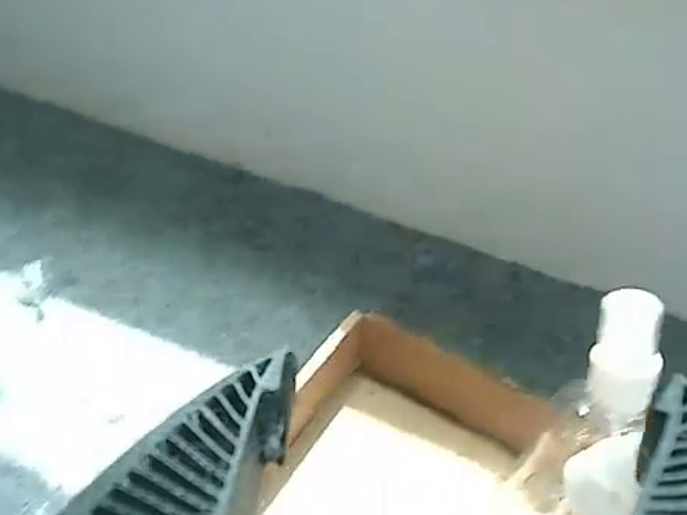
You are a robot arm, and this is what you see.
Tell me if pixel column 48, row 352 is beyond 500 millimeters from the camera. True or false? False
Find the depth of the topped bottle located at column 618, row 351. 232 millimeters
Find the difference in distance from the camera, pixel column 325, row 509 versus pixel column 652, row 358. 80 millimeters
